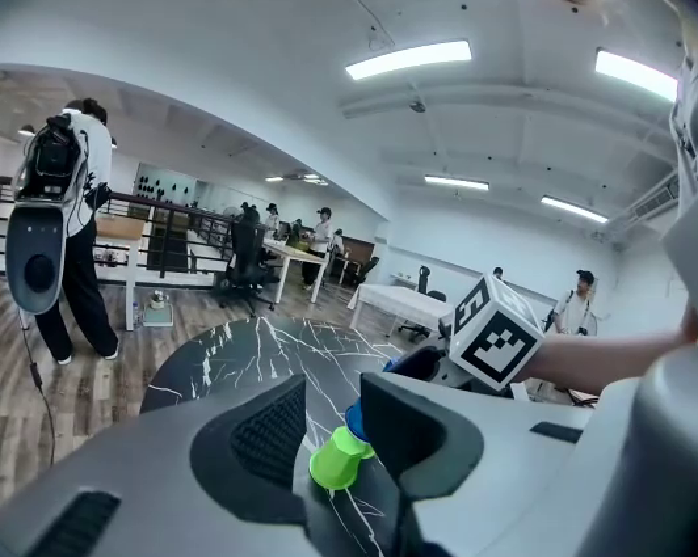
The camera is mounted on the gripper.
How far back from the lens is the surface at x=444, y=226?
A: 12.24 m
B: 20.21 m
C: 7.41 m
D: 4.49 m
D
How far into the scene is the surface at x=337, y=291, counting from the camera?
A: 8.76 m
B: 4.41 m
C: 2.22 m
B
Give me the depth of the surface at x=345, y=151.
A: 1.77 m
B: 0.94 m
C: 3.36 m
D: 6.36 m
C
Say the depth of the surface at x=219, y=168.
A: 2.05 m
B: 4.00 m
B
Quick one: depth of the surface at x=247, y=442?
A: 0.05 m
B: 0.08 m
A
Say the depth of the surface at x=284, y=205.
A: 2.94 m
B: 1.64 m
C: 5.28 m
C
